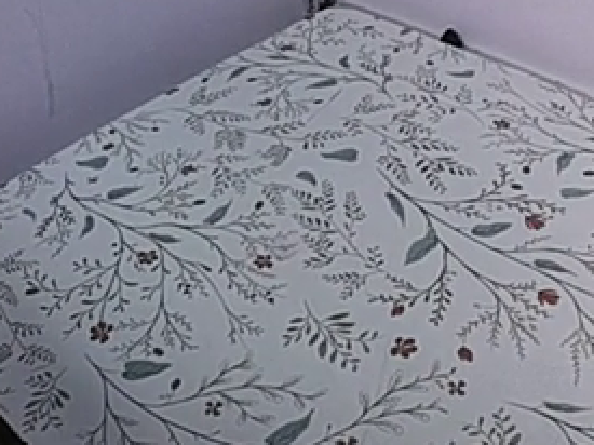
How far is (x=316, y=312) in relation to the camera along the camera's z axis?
488mm

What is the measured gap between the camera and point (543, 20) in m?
0.662

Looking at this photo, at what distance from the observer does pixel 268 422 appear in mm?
428

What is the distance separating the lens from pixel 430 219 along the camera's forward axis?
1.781 ft

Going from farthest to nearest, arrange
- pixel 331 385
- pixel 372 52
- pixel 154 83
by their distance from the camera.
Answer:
1. pixel 154 83
2. pixel 372 52
3. pixel 331 385

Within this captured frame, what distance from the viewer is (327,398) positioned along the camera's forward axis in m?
0.436

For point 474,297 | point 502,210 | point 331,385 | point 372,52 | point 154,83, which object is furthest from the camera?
point 154,83

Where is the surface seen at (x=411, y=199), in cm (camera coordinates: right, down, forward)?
(8.8, -1.7, 56.1)

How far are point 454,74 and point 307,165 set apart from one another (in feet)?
0.629

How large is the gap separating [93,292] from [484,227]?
0.955 ft

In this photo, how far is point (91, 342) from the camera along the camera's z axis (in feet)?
1.617

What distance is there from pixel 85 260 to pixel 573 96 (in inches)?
17.88

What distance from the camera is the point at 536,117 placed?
0.624 metres

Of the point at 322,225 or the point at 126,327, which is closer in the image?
the point at 126,327

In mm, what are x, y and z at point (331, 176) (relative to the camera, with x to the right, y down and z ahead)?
(28, -38, 597)

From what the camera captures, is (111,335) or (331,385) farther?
(111,335)

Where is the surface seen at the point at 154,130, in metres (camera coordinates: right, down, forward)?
(-0.134, -0.086, 0.682)

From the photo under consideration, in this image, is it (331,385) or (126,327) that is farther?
(126,327)

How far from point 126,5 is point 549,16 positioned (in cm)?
42.7

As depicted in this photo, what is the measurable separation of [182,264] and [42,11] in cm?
31.6

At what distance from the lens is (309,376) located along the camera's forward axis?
1.475ft

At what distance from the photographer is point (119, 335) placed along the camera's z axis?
0.494 metres

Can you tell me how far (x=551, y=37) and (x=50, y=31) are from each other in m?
0.490
